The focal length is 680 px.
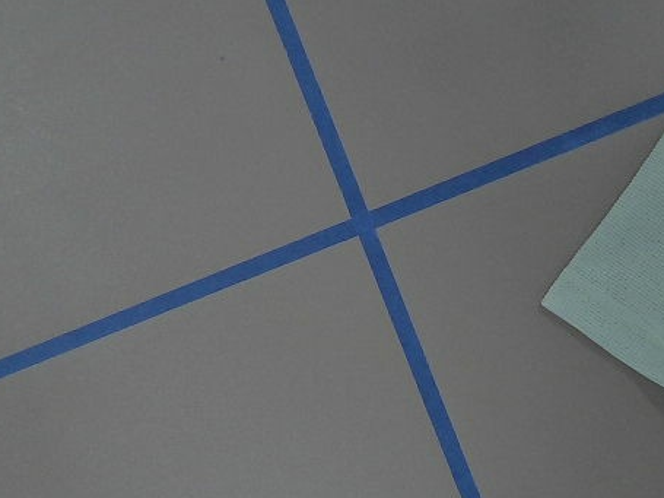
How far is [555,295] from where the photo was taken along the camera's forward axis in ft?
1.161

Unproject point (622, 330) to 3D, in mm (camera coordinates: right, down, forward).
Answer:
(153, 43, 347)

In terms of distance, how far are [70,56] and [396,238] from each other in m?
0.209

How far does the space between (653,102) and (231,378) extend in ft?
0.895

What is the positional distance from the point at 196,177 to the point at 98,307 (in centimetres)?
9.2

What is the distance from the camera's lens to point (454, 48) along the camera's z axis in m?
0.368

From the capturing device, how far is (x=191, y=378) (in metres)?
0.383

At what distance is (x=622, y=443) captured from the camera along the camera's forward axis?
350 mm

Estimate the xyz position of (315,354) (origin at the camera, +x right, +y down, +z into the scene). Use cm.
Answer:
(-0.9, 5.8, 37.4)

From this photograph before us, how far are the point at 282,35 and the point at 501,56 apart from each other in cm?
11.9

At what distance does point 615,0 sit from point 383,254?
0.598 feet

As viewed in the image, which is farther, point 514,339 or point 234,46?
point 234,46

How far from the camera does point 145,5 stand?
0.392 meters

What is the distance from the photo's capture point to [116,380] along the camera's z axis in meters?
0.389

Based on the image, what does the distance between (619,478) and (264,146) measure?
0.864 ft

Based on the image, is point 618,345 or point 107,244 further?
point 107,244

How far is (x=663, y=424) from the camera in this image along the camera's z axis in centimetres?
34.7

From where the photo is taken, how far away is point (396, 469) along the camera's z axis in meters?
0.366

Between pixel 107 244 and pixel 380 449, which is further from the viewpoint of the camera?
pixel 107 244

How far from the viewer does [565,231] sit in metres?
0.358

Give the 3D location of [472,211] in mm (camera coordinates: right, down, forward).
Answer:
(76, -21, 364)
